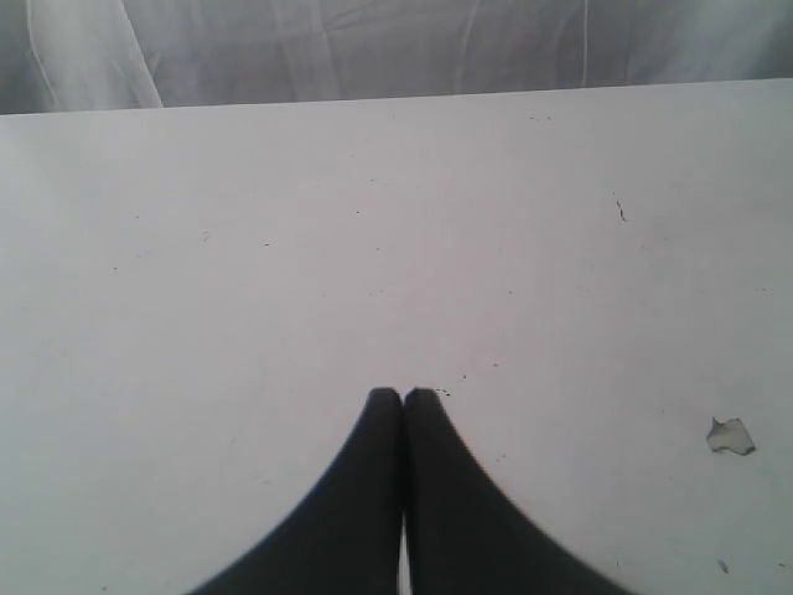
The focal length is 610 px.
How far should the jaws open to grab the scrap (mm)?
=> 21 mm
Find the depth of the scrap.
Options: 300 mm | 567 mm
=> 300 mm
